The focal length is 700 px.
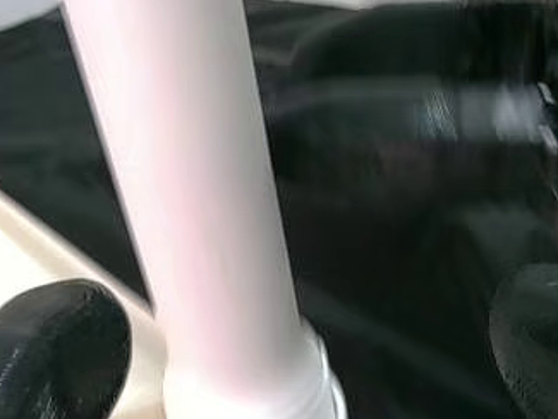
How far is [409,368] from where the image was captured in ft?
0.89

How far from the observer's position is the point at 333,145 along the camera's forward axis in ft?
0.48

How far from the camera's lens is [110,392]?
0.302 feet

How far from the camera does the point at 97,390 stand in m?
0.09

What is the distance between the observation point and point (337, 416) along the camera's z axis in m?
0.22

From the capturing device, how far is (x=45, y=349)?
0.07 meters

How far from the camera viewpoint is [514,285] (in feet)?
0.33

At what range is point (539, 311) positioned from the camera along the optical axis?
0.09 metres

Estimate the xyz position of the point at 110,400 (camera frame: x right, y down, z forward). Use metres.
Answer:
(-0.023, 0.026, 0.093)

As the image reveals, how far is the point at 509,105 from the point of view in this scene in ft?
0.46
